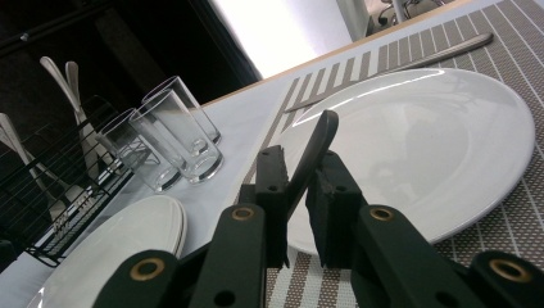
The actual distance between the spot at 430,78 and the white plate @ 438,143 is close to 8 cm.
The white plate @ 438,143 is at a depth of 20 cm.
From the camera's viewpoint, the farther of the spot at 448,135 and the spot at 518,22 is the spot at 518,22.
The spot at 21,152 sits 37 cm from the camera.
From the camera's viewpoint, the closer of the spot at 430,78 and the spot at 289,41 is the spot at 430,78.
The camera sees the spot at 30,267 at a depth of 44 cm.
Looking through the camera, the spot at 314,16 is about 169 cm away.
